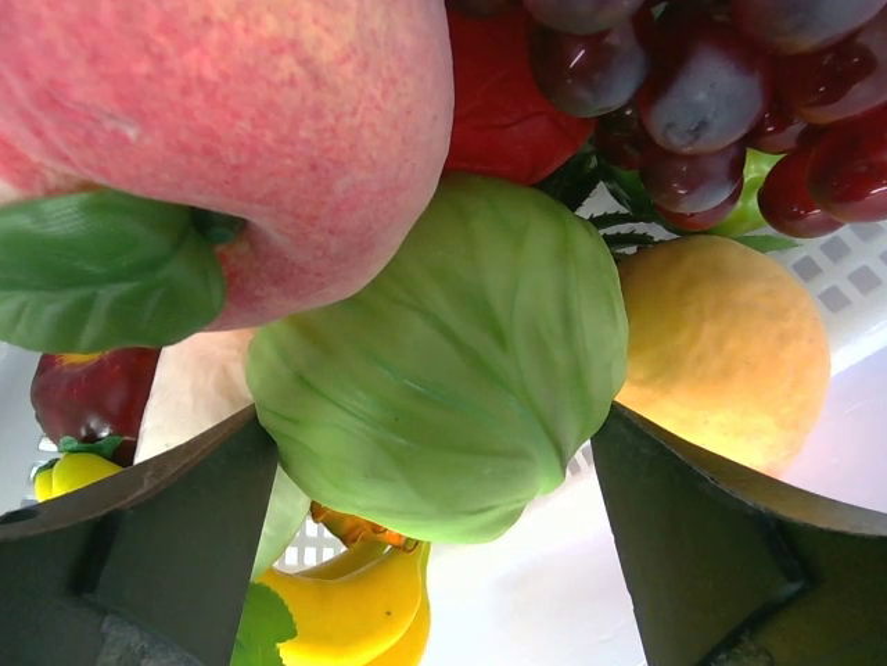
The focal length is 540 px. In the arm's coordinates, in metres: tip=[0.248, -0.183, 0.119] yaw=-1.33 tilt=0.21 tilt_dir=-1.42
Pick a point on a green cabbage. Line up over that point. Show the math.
Green cabbage: at (444, 375)
Where the gripper would land: (433, 410)
Gap right in the image ~ -0.001 m
Gap up in the image ~ 0.042 m
Image right, in the arm's axes = (cos(yaw), sin(yaw)) = (cos(-1.33), sin(-1.33)) = (0.238, -0.971)
Image up, in the arm's axes = (-sin(yaw), cos(yaw)) = (0.971, 0.238)
Move = gap right * image right + gap up * image up = -0.001 * (0.238, -0.971) + 0.042 * (0.971, 0.238) = (0.041, 0.011) m
Goal = tip + move = (0.248, -0.183) + (0.041, 0.011) = (0.289, -0.172) m
Distance to move = sqrt(0.041**2 + 0.011**2) = 0.042 m
Lined up before moving (within 0.02 m)? 0.042 >= 0.02, so no
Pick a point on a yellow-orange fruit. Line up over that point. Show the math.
Yellow-orange fruit: at (721, 347)
Where the gripper would land: (433, 410)
Gap right in the image ~ 0.079 m
Gap up in the image ~ 0.014 m
Image right, in the arm's axes = (cos(yaw), sin(yaw)) = (cos(-1.33), sin(-1.33)) = (0.238, -0.971)
Image up, in the arm's axes = (-sin(yaw), cos(yaw)) = (0.971, 0.238)
Move = gap right * image right + gap up * image up = 0.079 * (0.238, -0.971) + 0.014 * (0.971, 0.238) = (0.032, -0.073) m
Goal = tip + move = (0.248, -0.183) + (0.032, -0.073) = (0.280, -0.256) m
Distance to move = sqrt(0.032**2 + (-0.073)**2) = 0.080 m
Lined up before moving (within 0.02 m)? 0.080 >= 0.02, so no
